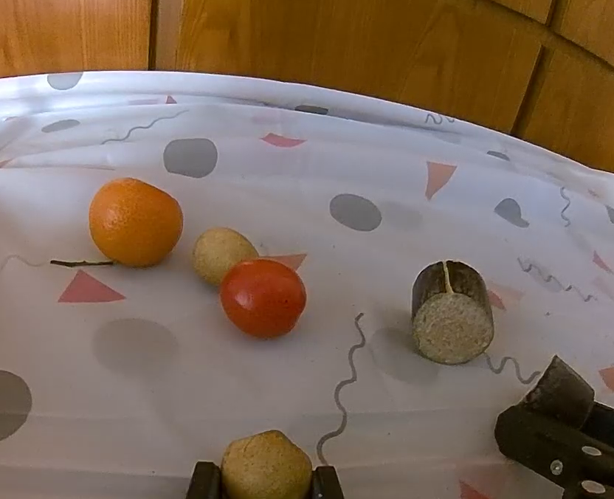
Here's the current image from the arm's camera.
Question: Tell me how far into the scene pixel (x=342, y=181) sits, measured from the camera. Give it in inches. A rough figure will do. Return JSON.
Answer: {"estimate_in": 11}

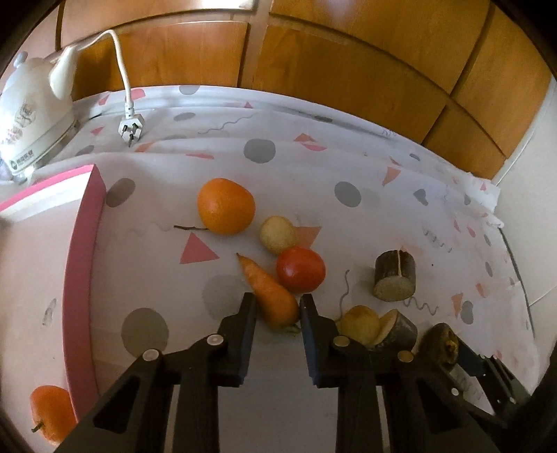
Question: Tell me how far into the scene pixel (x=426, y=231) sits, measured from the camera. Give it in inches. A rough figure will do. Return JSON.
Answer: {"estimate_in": 9}

